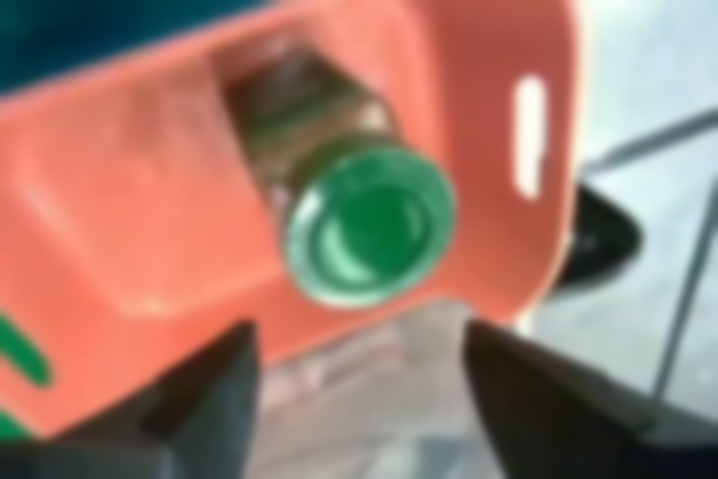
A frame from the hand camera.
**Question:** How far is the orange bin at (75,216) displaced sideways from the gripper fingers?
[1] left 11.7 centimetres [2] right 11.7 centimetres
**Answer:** [1] left 11.7 centimetres

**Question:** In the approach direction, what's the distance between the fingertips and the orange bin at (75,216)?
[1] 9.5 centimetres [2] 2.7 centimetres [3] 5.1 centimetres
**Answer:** [1] 9.5 centimetres

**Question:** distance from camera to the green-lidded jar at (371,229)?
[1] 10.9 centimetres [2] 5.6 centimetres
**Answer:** [1] 10.9 centimetres

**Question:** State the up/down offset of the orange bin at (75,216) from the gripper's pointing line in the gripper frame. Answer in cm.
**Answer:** up 0.4 centimetres

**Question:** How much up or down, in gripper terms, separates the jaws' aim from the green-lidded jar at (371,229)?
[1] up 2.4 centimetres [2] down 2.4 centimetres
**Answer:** [1] up 2.4 centimetres

